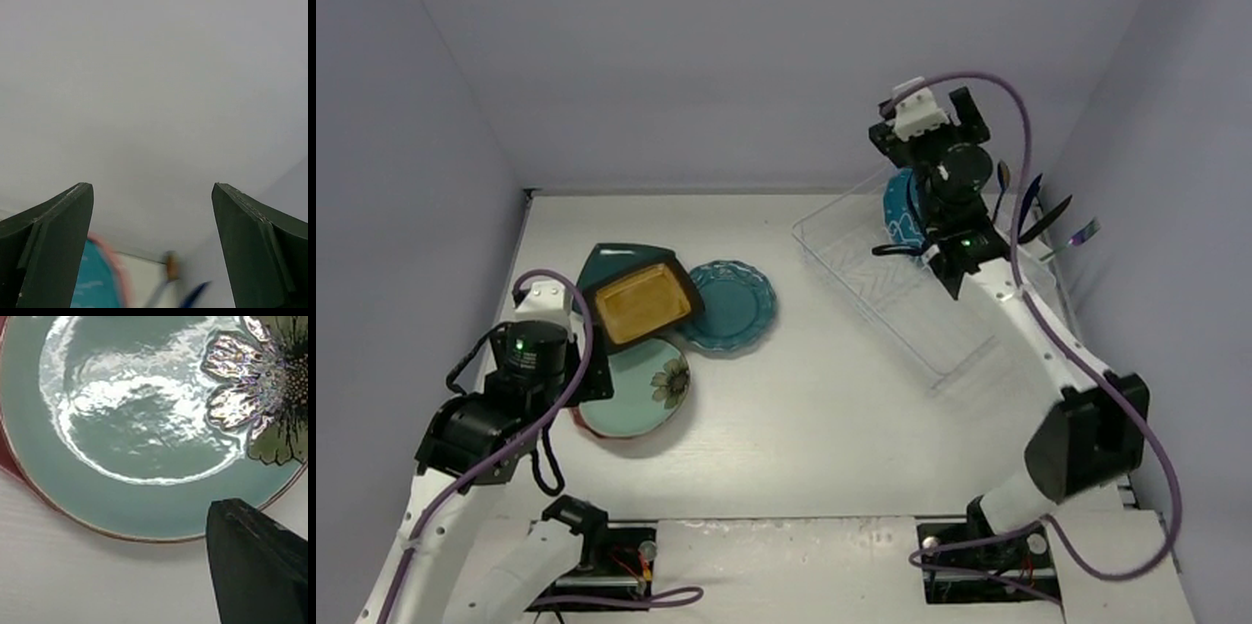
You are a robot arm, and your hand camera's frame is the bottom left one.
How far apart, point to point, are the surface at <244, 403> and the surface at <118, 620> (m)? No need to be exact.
0.16 m

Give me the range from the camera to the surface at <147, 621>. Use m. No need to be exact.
0.37 m

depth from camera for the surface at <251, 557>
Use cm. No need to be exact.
12 cm

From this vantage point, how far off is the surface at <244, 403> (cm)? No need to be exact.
34 cm

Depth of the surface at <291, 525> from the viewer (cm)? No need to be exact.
38 cm

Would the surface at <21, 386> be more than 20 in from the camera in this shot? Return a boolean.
False

